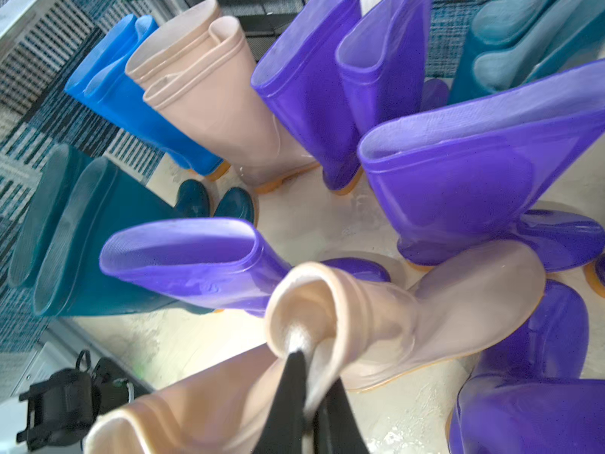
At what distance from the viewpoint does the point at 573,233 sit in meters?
0.313

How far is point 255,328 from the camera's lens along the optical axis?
1.509ft

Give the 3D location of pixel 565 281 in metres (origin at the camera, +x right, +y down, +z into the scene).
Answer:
(0.358, 0.069, 0.337)

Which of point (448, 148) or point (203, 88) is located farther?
point (203, 88)

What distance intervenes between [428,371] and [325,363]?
1.165 feet

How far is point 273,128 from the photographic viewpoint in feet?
1.481

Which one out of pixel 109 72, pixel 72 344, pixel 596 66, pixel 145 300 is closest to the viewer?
pixel 596 66

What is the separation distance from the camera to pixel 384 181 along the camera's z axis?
0.214 meters

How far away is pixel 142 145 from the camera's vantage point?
28.58 inches

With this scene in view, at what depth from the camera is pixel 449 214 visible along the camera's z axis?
0.259 meters

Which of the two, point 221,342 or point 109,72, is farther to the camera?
point 221,342

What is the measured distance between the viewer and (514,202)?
0.237 meters

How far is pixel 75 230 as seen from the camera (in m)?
0.270

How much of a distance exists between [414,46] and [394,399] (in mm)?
417

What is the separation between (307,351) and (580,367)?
397 millimetres

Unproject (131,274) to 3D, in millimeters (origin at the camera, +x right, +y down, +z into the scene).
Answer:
(-169, 44, 259)

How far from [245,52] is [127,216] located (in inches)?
9.71
